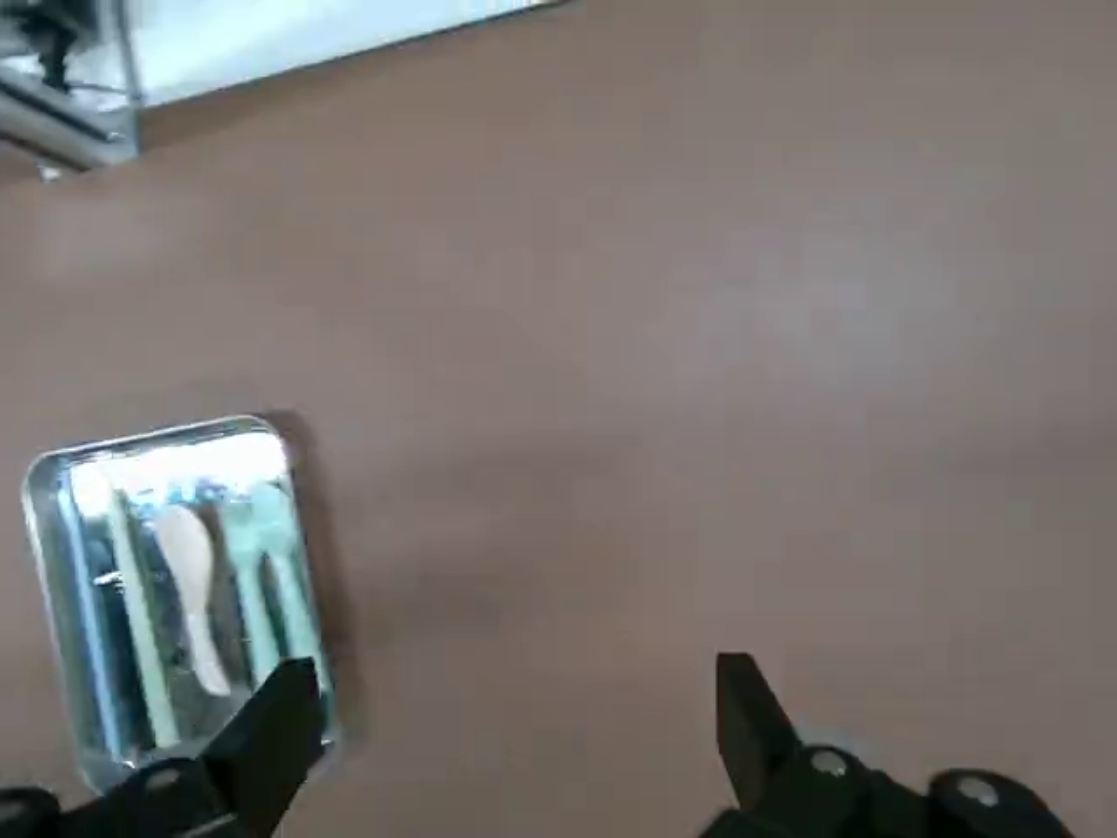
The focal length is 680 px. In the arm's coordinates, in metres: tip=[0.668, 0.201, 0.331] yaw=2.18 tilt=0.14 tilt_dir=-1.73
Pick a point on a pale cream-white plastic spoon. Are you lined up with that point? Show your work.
Pale cream-white plastic spoon: pixel (180, 531)
Going straight down, the gripper lands at: (597, 490)
Error right in the picture ≈ -0.311 m
Error up in the picture ≈ -0.031 m
Picture right, in the arm's axes = (cos(yaw), sin(yaw)) = (cos(2.18), sin(2.18)) = (-0.572, 0.820)
Picture up, in the arm's axes = (-sin(yaw), cos(yaw)) = (-0.820, -0.572)
Move = error right × picture right + error up × picture up = -0.311 × (-0.572, 0.820) + (-0.031) × (-0.820, -0.572) = (0.203, -0.237) m
New position = tip + move = (0.668, 0.201) + (0.203, -0.237) = (0.871, -0.036) m
Distance to move = √(0.203² + (-0.237)²) = 0.312 m
Lined up (within 0.02 m)? 0.312 ≥ 0.02, so no
